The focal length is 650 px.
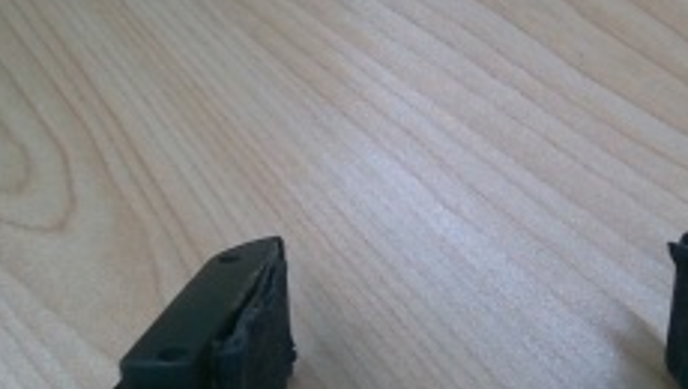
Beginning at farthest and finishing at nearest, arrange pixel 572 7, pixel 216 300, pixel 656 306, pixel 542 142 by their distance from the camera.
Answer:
pixel 572 7 > pixel 542 142 > pixel 656 306 > pixel 216 300

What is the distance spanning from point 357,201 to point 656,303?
58mm

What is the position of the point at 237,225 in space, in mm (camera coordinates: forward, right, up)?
(127, -20, -6)

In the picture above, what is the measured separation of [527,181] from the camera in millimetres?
125

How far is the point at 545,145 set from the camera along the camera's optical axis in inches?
5.08

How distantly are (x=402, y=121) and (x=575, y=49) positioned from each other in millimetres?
44

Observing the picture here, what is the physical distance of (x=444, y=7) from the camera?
6.08 inches

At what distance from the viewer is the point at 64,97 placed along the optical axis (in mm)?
150

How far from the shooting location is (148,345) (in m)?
0.068

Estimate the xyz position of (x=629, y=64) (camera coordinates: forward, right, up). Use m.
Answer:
(0.139, 0.063, 0.029)

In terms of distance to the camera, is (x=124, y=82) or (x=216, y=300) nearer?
(x=216, y=300)

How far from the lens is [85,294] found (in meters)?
0.122

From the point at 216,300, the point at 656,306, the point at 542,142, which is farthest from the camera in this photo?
the point at 542,142

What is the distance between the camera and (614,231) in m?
0.116

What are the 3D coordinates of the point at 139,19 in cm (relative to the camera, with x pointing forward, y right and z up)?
(16.2, -4.7, 4.1)

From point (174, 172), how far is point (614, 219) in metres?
0.087

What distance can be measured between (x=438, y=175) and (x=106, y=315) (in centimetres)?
6.6

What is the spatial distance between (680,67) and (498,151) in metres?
0.047

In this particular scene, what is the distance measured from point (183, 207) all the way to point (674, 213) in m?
0.094

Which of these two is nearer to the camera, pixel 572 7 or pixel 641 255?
pixel 641 255

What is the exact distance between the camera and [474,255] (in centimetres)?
11.7

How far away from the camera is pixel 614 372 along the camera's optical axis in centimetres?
10.2
